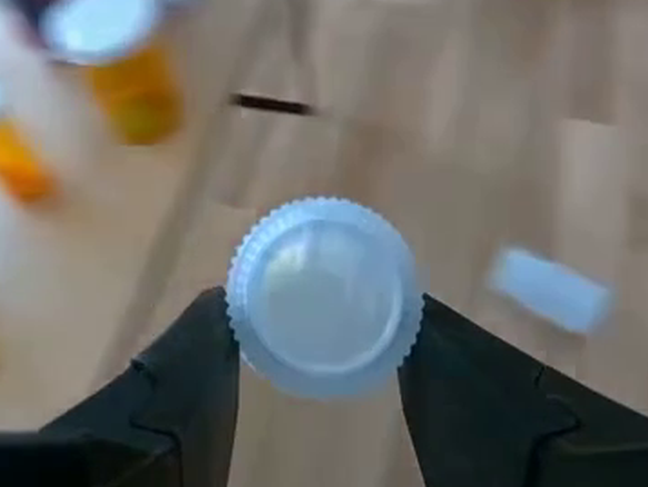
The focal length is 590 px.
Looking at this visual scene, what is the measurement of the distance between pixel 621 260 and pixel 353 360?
368mm

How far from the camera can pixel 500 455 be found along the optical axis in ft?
0.230

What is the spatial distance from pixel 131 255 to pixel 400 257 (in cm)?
19.2

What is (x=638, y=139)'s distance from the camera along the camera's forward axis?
45.2cm

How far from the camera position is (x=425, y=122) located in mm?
473

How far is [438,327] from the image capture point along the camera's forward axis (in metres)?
0.090

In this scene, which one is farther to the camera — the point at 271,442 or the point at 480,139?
the point at 480,139

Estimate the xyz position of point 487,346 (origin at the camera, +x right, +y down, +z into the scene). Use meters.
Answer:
(0.022, 0.014, 0.084)

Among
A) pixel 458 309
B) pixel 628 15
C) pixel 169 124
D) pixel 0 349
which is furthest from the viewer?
pixel 628 15

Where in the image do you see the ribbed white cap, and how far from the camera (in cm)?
(324, 295), 9.2 cm

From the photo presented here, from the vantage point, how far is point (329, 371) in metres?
0.092

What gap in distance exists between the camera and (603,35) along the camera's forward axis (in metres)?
0.506

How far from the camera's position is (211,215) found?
1.454 feet

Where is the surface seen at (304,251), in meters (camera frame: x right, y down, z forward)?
(-0.003, 0.001, 0.093)

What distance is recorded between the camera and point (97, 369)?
9.20 inches

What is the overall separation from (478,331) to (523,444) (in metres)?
0.026

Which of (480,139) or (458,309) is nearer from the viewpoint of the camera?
(458,309)

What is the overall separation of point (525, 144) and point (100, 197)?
0.321 metres
